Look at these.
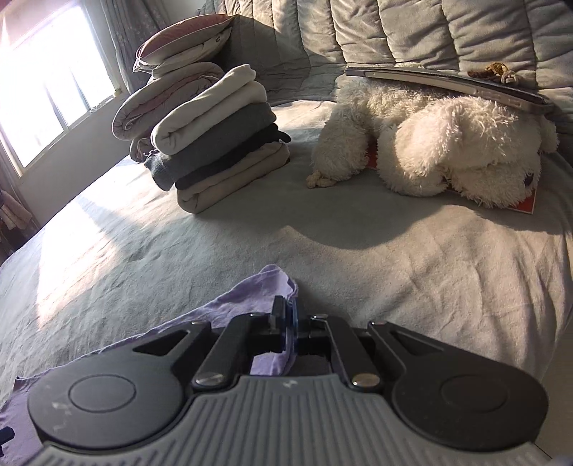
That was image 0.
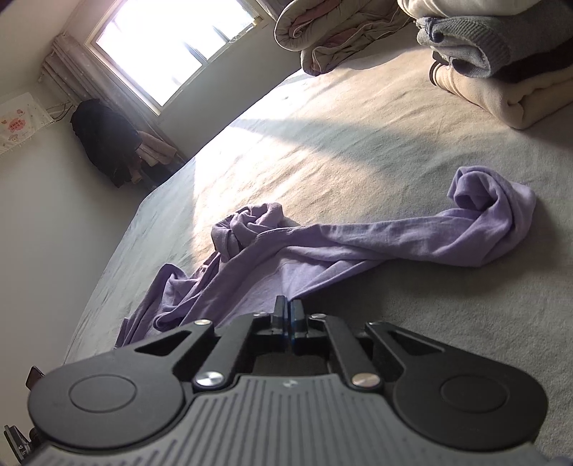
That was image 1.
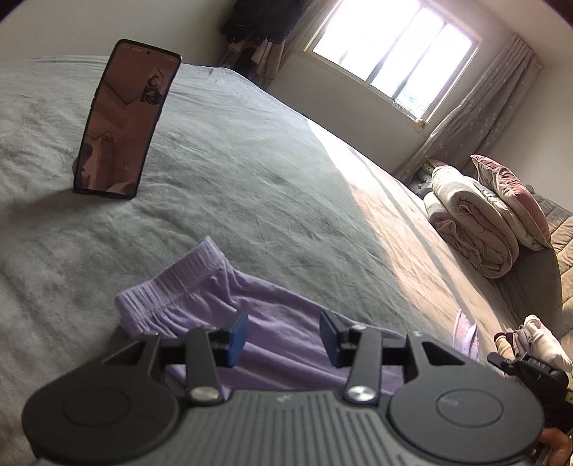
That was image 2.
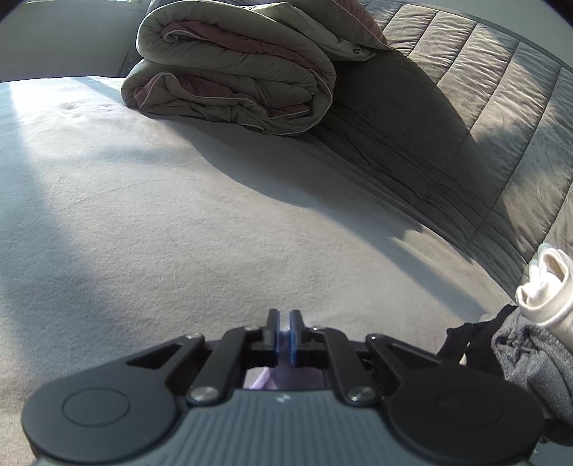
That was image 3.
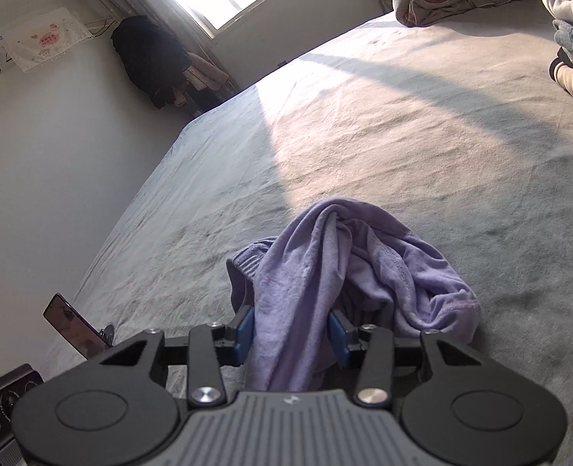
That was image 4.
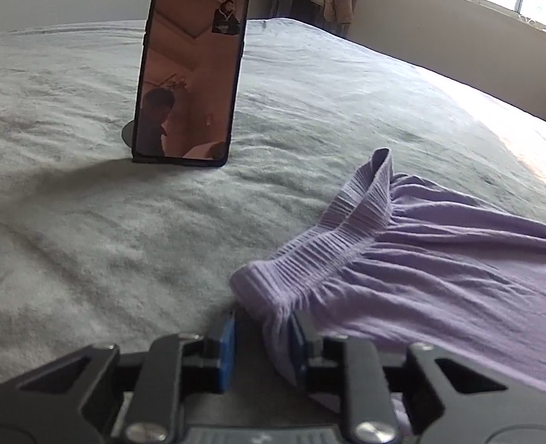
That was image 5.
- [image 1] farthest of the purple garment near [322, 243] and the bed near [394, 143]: The bed
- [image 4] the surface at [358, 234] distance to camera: 18.2 cm
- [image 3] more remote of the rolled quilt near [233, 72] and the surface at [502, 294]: The rolled quilt near [233, 72]
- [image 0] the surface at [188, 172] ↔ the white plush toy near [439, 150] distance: 31.2 cm
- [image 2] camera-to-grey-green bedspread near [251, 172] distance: 44.7 cm
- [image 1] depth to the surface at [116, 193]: 221.9 cm
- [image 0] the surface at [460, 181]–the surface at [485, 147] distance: 4.9 cm
